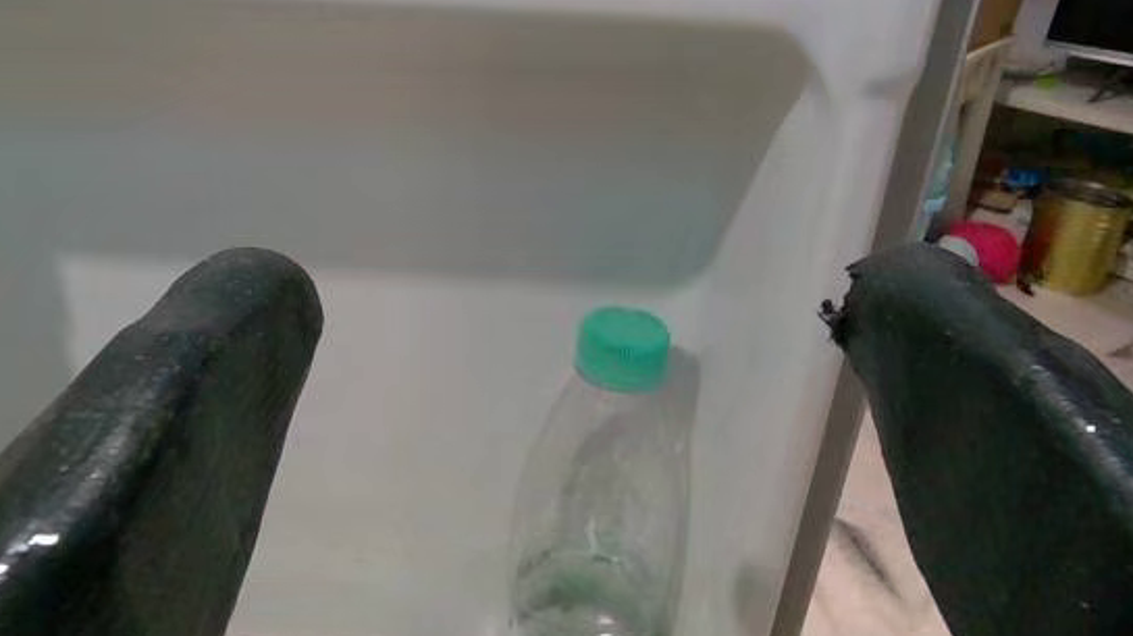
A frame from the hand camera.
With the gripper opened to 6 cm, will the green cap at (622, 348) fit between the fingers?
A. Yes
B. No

A

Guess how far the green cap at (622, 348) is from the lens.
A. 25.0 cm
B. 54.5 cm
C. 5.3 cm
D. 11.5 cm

A

